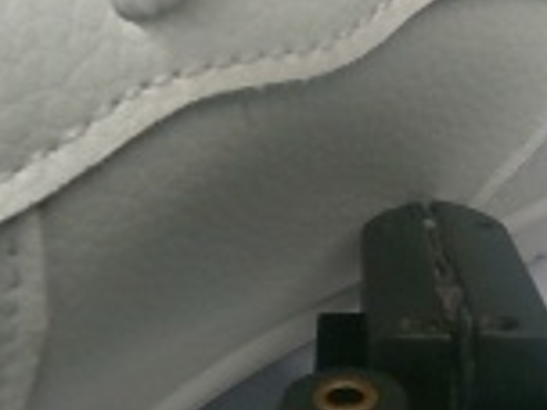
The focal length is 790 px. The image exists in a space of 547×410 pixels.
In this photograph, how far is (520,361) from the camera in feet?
0.24

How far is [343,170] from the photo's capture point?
0.09 m

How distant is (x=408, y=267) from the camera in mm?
85

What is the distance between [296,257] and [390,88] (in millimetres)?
23

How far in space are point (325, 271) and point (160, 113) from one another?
0.04m

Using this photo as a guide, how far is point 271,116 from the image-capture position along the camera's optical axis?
8.5 centimetres

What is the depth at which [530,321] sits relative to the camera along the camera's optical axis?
7.4 centimetres

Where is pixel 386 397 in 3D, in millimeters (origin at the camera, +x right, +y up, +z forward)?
(10, -17, 67)

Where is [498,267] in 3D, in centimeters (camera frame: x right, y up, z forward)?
(2.5, -0.7, 8.5)

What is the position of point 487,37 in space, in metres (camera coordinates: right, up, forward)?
(0.028, 0.022, 0.100)

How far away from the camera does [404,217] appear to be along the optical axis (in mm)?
96

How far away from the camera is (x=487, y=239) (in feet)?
0.30

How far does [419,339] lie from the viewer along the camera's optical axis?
7.3 cm

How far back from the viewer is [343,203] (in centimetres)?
9.3
